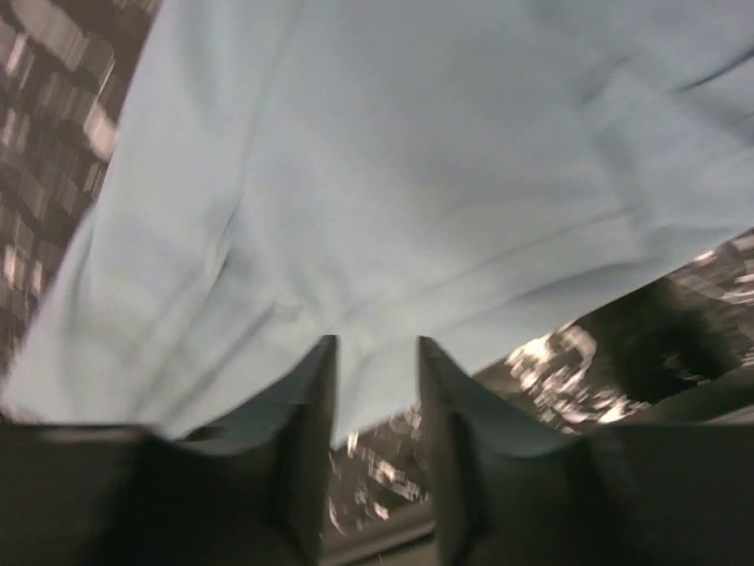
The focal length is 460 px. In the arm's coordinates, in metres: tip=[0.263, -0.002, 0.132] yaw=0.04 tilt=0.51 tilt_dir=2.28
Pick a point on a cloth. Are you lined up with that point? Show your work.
Cloth: at (381, 173)
Spot straight below the gripper: (449, 228)
Offset right in the picture ≈ -0.038 m
Offset up in the picture ≈ 0.027 m
Picture right, in the arm's axes = (cos(yaw), sin(yaw)) = (cos(0.04), sin(0.04)) = (0.999, 0.040)
Picture up, in the arm's axes = (-sin(yaw), cos(yaw)) = (-0.040, 0.999)
Move = offset right × picture right + offset up × picture up = -0.038 × (0.999, 0.040) + 0.027 × (-0.040, 0.999) = (-0.039, 0.025) m
New position = tip + move = (0.263, -0.002) + (-0.039, 0.025) = (0.224, 0.023) m
Distance to move = √((-0.039)² + 0.025²) = 0.046 m
Lined up (within 0.02 m)? 0.046 ≥ 0.02, so no
